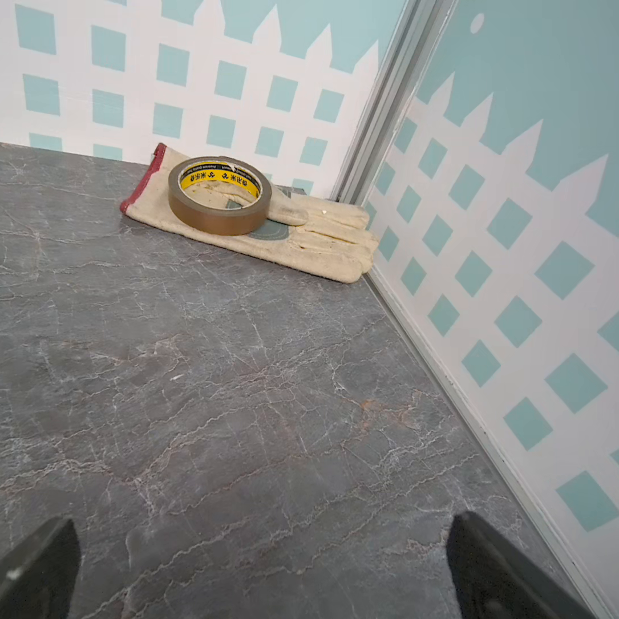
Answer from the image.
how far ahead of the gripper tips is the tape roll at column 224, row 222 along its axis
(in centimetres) ~29 centimetres
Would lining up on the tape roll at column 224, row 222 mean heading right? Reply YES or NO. NO
